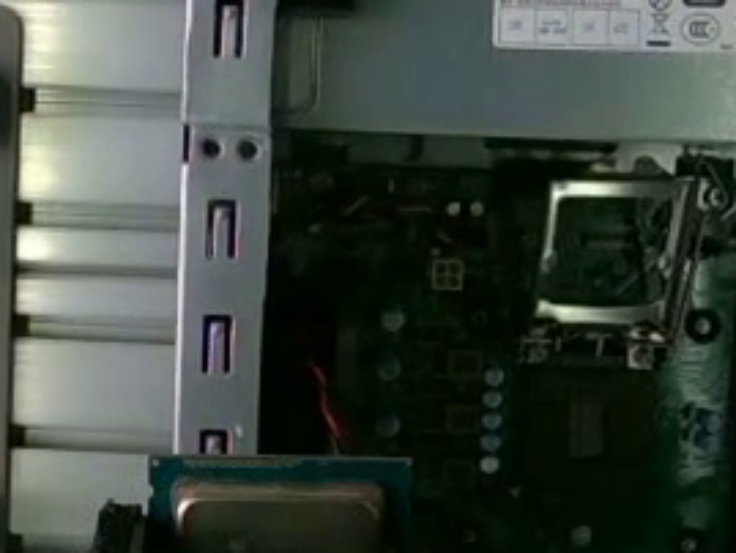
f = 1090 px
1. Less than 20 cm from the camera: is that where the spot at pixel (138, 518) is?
yes
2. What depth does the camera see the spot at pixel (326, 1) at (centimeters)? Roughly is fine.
It's about 21 cm away.
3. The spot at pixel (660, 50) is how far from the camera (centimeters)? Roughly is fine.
Depth: 23 cm.
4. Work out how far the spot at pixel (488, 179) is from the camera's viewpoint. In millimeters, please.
Estimated at 370 mm.
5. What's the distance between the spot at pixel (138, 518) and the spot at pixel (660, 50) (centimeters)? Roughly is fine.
Just about 14 cm.
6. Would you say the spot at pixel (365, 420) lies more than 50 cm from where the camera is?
no
